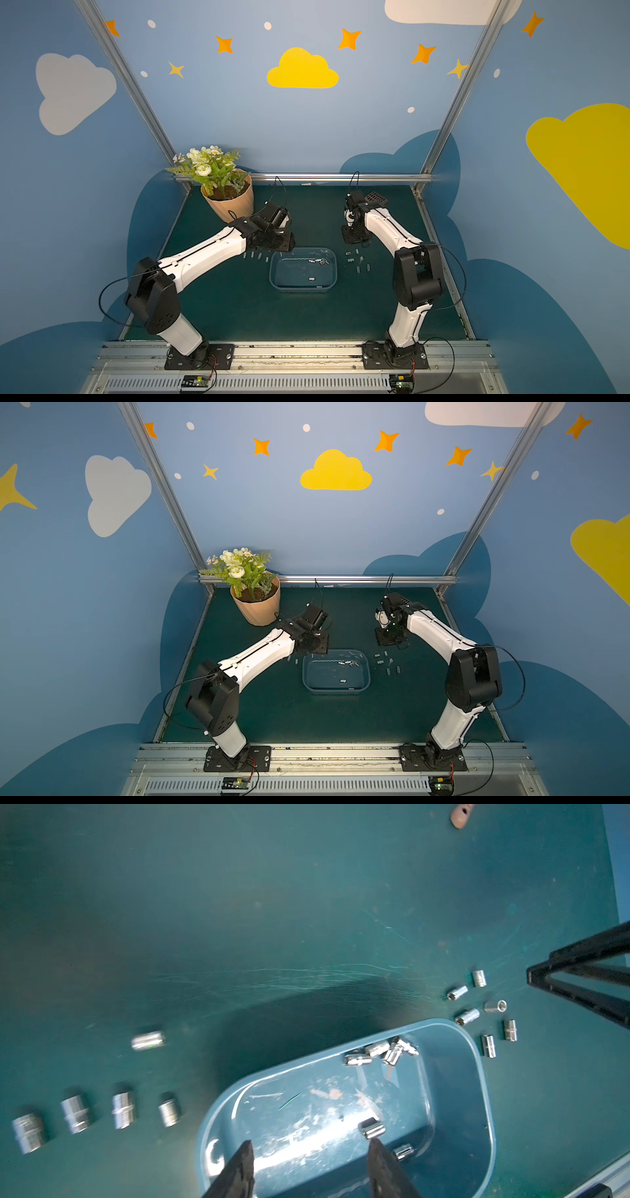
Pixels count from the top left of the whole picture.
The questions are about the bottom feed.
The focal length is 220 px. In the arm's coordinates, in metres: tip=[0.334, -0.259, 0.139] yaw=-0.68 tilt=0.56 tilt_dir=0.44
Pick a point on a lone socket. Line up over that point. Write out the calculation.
Lone socket: pixel (373, 1128)
Where the gripper would land: (279, 1068)
Gap right in the image: about 0.100 m
Gap up in the image: about -0.065 m
Image right, in the arm's axes = (cos(yaw), sin(yaw)) = (cos(-0.68), sin(-0.68)) = (0.778, -0.629)
Image up, in the arm's axes = (-sin(yaw), cos(yaw)) = (0.629, 0.778)
Move = gap right * image right + gap up * image up = 0.100 * (0.778, -0.629) + (-0.065) * (0.629, 0.778) = (0.037, -0.113) m
Target = tip + move = (0.334, -0.259) + (0.037, -0.113) = (0.371, -0.372) m
Length of the move = sqrt(0.037^2 + (-0.113)^2) = 0.119 m
Already lined up (within 0.02 m)? 0.119 >= 0.02, so no
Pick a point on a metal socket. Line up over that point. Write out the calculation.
Metal socket: pixel (404, 1152)
Where the gripper would land: (279, 1068)
Gap right in the image: about 0.137 m
Gap up in the image: about -0.093 m
Image right, in the arm's axes = (cos(yaw), sin(yaw)) = (cos(-0.68), sin(-0.68)) = (0.778, -0.629)
Image up, in the arm's axes = (-sin(yaw), cos(yaw)) = (0.629, 0.778)
Move = gap right * image right + gap up * image up = 0.137 * (0.778, -0.629) + (-0.093) * (0.629, 0.778) = (0.048, -0.159) m
Target = tip + move = (0.334, -0.259) + (0.048, -0.159) = (0.382, -0.418) m
Length of the move = sqrt(0.048^2 + (-0.159)^2) = 0.166 m
Already lined up (within 0.02 m)? 0.166 >= 0.02, so no
